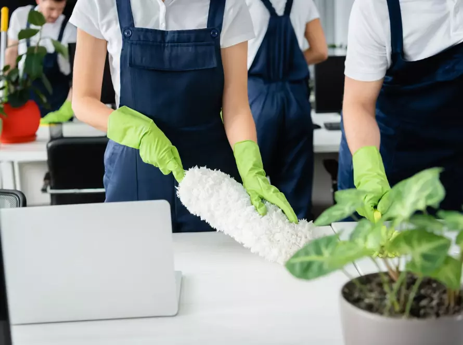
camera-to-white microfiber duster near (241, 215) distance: 2.0 metres
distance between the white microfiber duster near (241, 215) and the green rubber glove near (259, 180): 0.3 metres
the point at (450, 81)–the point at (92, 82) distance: 1.0 metres
